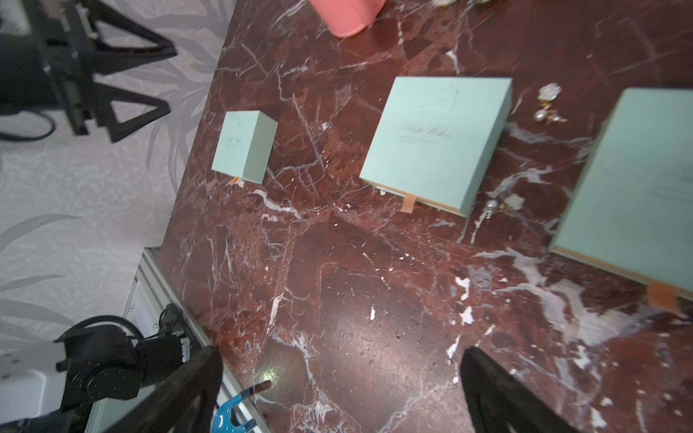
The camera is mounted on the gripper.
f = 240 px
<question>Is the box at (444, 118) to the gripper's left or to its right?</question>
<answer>right</answer>
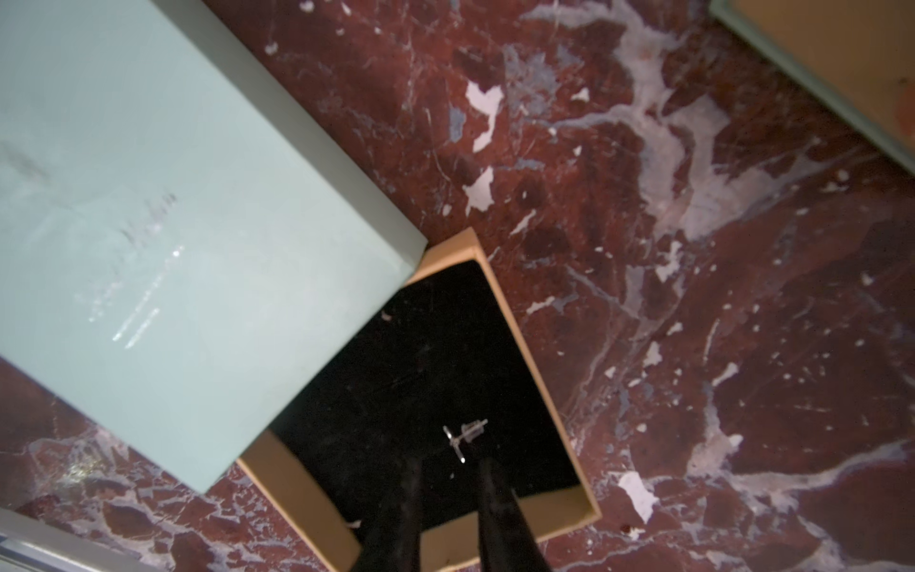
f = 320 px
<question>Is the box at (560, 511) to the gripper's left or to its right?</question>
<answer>right</answer>
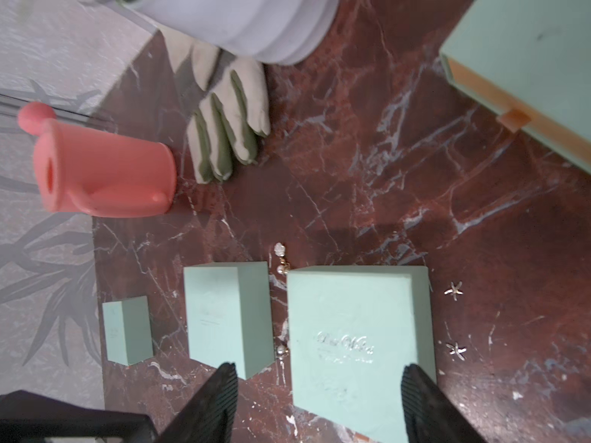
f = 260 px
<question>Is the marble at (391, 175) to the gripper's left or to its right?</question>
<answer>right</answer>
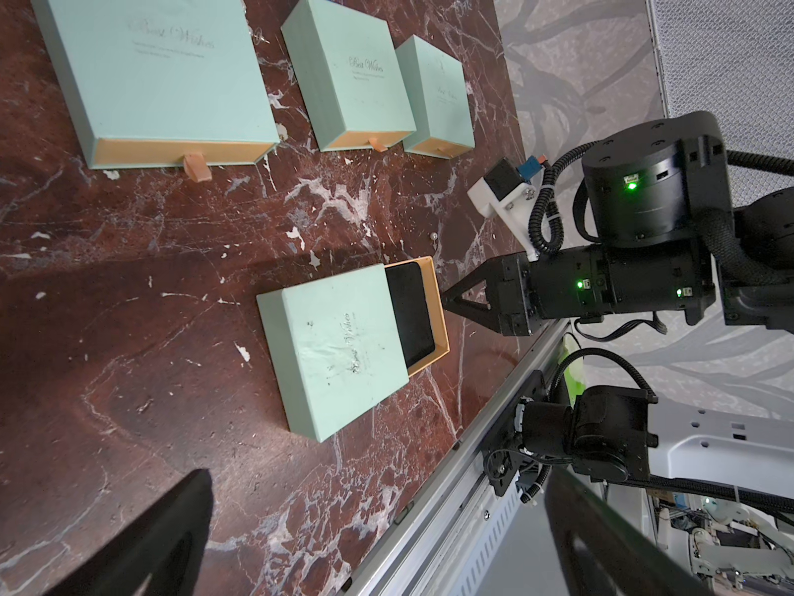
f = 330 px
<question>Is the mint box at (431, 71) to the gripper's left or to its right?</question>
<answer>right</answer>
